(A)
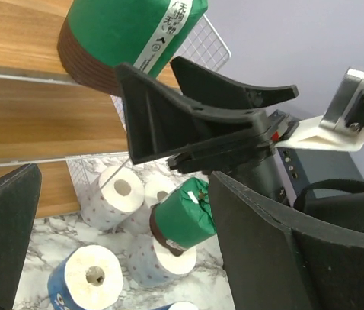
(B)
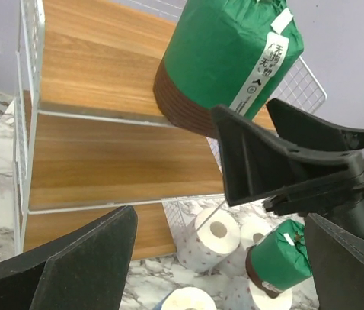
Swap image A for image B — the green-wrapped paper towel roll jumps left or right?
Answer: right
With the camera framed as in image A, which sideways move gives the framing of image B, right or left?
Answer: left
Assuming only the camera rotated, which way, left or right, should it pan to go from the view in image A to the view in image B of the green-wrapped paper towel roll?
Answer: left
